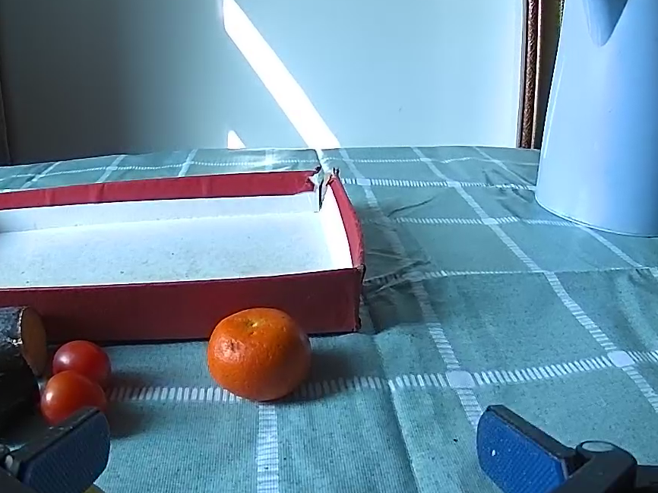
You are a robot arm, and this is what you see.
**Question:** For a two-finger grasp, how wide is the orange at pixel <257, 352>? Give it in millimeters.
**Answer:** 44 millimeters, roughly.

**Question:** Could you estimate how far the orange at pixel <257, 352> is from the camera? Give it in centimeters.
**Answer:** It's about 23.2 centimeters away.

